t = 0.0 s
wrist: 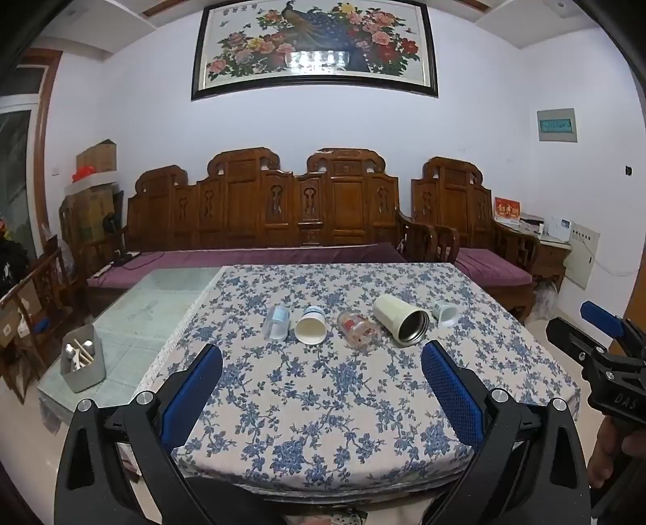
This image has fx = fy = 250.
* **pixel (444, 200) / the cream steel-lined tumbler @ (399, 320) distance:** 1433 mm
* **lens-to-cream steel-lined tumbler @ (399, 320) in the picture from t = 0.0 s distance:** 506 mm
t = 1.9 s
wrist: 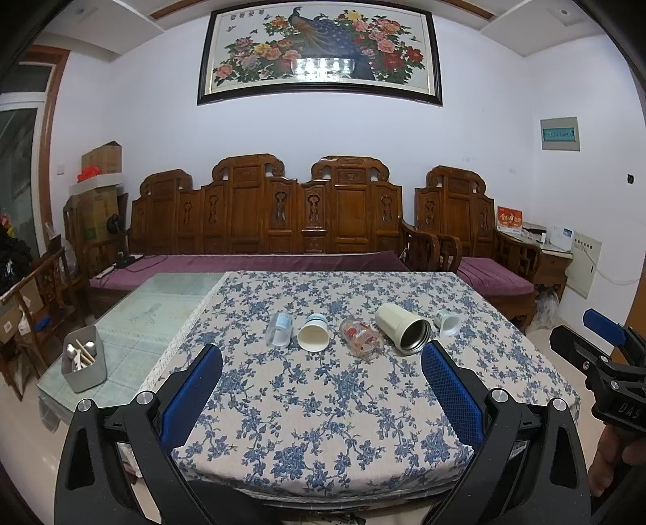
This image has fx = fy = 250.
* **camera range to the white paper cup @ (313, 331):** 537 mm
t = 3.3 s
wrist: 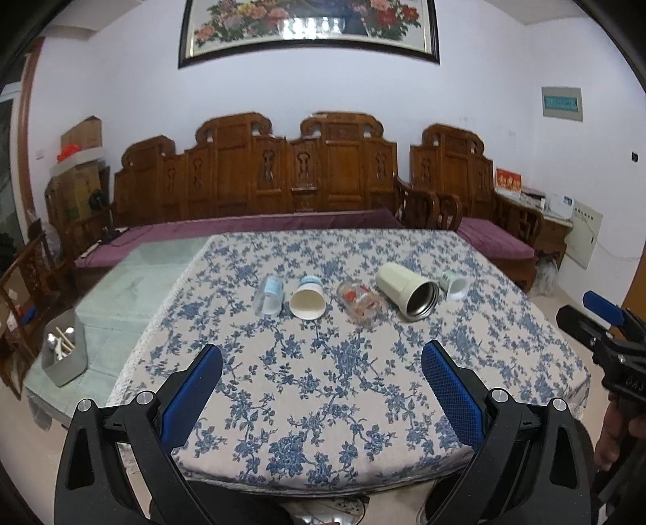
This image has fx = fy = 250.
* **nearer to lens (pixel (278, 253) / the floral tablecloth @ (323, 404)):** the floral tablecloth @ (323, 404)
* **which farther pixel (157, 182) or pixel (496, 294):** pixel (157, 182)
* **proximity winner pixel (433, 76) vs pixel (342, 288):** pixel (342, 288)
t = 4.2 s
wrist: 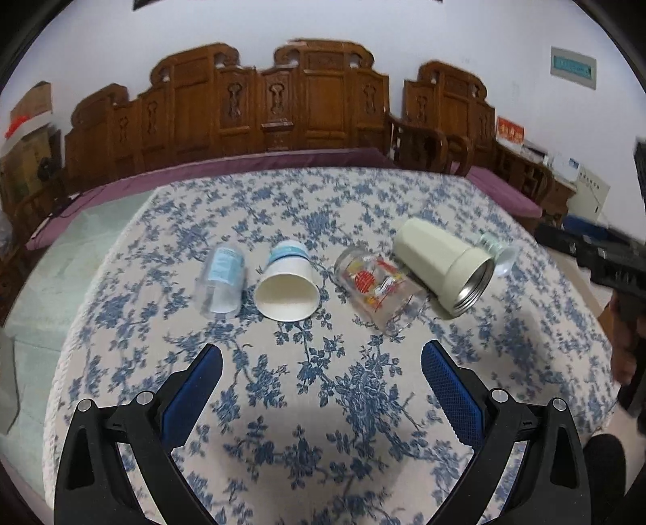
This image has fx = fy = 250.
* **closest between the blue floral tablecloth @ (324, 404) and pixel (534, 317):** the blue floral tablecloth @ (324, 404)
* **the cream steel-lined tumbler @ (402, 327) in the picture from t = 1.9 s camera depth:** 508 mm
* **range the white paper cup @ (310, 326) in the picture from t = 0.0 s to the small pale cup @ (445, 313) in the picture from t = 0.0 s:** 346 mm
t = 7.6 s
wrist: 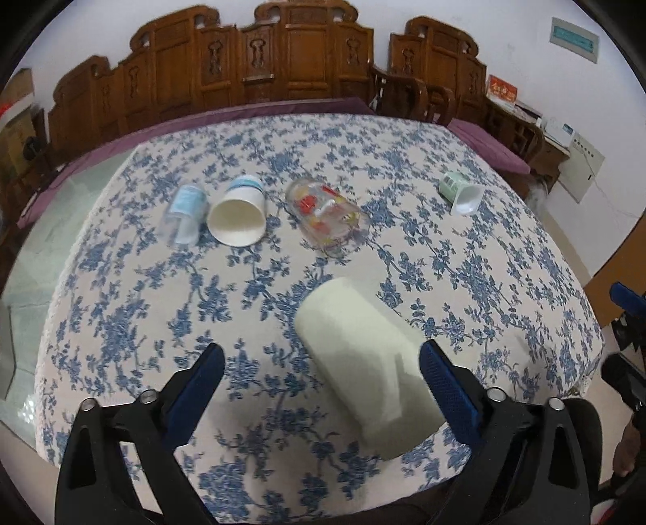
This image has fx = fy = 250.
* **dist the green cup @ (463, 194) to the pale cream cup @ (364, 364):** 333 mm
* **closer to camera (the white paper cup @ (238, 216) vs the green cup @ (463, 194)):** the white paper cup
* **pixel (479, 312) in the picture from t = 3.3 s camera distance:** 495 mm
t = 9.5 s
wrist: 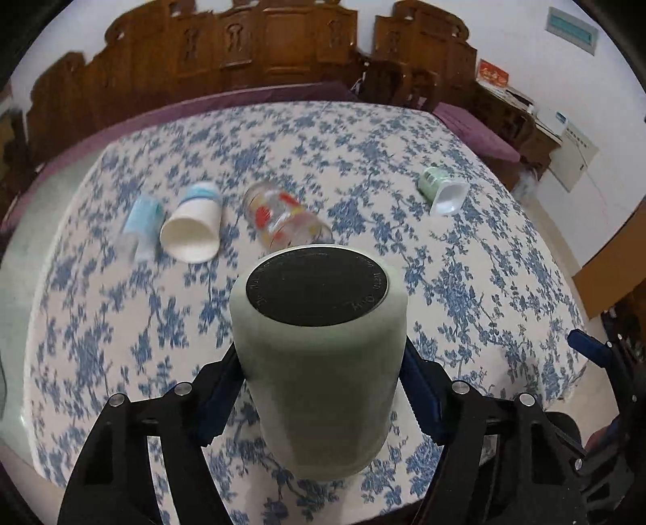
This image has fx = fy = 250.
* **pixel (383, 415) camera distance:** 103 mm
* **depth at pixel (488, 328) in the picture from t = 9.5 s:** 254 mm
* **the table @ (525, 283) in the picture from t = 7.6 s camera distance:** 293 mm
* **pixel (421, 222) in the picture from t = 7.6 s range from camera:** 344 mm
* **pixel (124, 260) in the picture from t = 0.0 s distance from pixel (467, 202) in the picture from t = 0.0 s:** 2563 mm
